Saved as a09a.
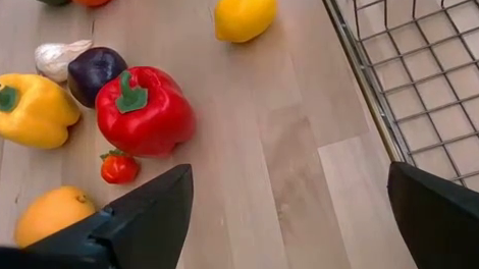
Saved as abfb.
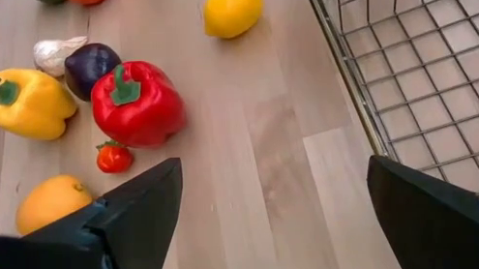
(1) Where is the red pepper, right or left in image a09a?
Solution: left
